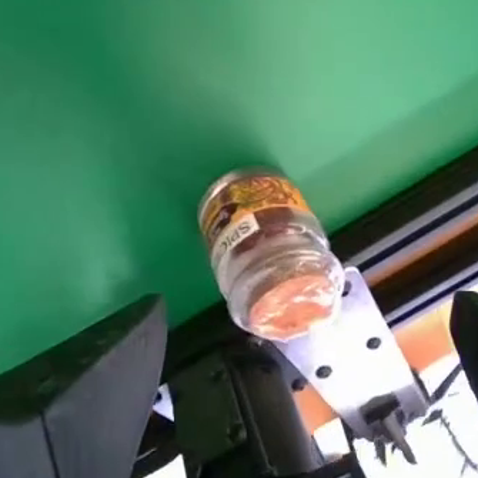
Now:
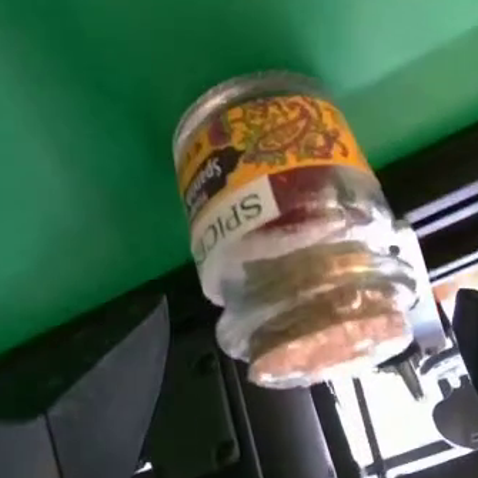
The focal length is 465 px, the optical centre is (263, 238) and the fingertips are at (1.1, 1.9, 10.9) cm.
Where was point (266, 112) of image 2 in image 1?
[251, 184]
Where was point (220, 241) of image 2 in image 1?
[228, 248]
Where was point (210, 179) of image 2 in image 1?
[221, 220]
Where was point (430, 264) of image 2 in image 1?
[383, 306]
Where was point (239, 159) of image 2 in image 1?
[237, 207]
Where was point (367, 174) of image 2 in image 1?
[310, 215]
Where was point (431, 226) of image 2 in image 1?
[374, 269]
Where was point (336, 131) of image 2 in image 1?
[290, 193]
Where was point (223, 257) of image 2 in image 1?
[230, 256]
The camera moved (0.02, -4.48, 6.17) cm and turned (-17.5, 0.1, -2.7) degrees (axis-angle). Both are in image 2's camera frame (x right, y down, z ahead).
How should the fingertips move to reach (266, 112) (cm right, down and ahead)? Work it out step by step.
Same point in image 1: (251, 184)
Lens distortion: small
With the camera's turn undone = (251, 184) rotated by (17.5, -0.1, 2.7) degrees = (255, 29)
Parallax in y = 29 - 112 = -83 px
Pixels from centre = 29 - 238 = -209 px
Depth = (focal length * move down - pixels from centre * move ahead) / parallax = (465 * (-4.48) - (-209) * 6.17) / (-83) = (-2083.2 - (-1289.53)) / (-83) = -793.67 / (-83) = 9.6 cm
Right of the camera = (x - centre x) * depth / focal length = (266 - 263) * 9.6 / 465 = 0.1 cm
Down from the camera = (y - centre y) * depth / focal length = (112 - 238) * 9.6 / 465 = -2.6 cm
From the fingertips = (right, down, depth) - fingertips = (0.1, -2.6, 9.6) - (1.1, 1.9, 10.9) = (-1.0, -4.5, -1.3) cm
Between the fingers? no
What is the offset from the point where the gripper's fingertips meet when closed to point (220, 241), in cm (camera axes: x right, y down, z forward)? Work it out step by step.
Same point in image 1: (228, 248)
Lens distortion: small
With the camera's turn undone = (228, 248) rotated by (17.5, -0.1, 2.7) degrees = (229, 101)
Parallax in y = 101 - 241 = -140 px
Pixels from centre = 101 - 238 = -137 px
Depth = (focal length * move down - pixels from centre * move ahead) / parallax = (465 * (-4.48) - (-137) * 6.17) / (-140) = (-2083.2 - (-845.29)) / (-140) = -1237.91 / (-140) = 8.8 cm
Right of the camera = (x - centre x) * depth / focal length = (220 - 263) * 8.8 / 465 = -0.8 cm
Down from the camera = (y - centre y) * depth / focal length = (241 - 238) * 8.8 / 465 = 0.1 cm
From the fingertips = (right, down, depth) - fingertips = (-0.8, 0.1, 8.8) - (1.1, 1.9, 10.9) = (-1.9, -1.8, -2.1) cm
Between the fingers? no
